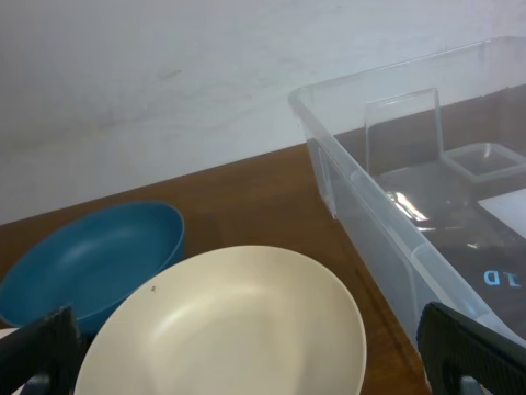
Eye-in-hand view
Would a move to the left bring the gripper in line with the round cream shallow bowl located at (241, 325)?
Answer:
yes
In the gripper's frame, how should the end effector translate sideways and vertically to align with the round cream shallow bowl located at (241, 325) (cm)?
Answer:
The gripper should go 1.0 cm left and 16.5 cm down.
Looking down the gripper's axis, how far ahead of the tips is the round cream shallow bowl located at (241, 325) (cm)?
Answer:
16.1 cm from the fingertips.
